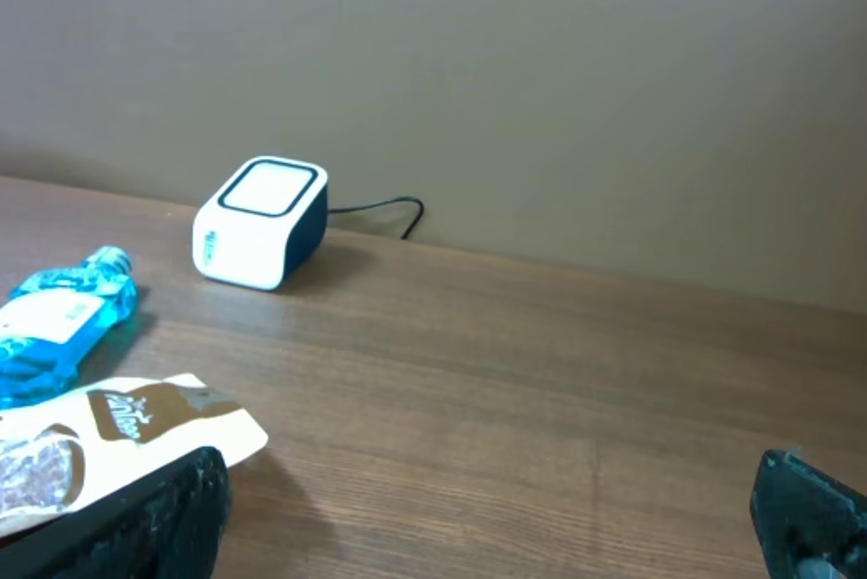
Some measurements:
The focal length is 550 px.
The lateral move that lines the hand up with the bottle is 28.4 cm to the left.
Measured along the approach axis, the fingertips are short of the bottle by 20.8 cm.
